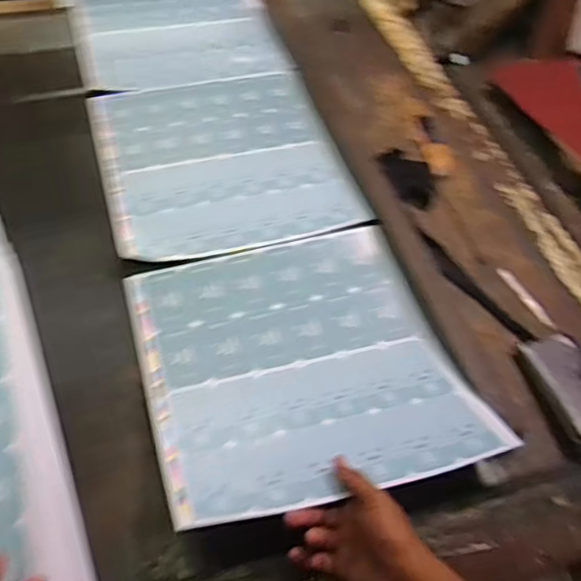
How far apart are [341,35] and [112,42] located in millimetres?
455

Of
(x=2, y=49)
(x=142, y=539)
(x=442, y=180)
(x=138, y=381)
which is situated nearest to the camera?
(x=142, y=539)

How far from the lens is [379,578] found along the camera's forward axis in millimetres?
549

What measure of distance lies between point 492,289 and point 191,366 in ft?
1.413

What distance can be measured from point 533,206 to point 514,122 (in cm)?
146.2

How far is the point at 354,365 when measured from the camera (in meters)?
0.744

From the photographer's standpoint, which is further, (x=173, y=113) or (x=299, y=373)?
(x=173, y=113)

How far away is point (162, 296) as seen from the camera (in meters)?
0.811

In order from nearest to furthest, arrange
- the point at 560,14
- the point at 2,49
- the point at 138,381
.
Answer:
the point at 138,381 < the point at 2,49 < the point at 560,14

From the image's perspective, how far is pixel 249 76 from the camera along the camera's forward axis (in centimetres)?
110.6

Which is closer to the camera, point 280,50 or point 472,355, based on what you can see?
point 472,355

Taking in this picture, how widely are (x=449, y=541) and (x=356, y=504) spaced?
0.431ft

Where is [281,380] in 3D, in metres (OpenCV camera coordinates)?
(-0.011, 0.107, 0.722)

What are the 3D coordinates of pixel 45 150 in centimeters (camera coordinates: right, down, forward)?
(-38.4, -22.0, 95.4)

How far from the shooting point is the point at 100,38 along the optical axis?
1131 mm

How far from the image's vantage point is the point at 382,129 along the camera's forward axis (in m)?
1.044

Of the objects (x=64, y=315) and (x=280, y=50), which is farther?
(x=280, y=50)

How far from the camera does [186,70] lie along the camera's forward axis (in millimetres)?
1102

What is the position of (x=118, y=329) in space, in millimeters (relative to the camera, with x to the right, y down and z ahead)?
(-215, 49, 763)

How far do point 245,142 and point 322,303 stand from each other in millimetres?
336

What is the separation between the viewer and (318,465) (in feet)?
2.039

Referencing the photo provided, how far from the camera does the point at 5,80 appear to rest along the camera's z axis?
1.006m

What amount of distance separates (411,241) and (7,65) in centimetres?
74.4
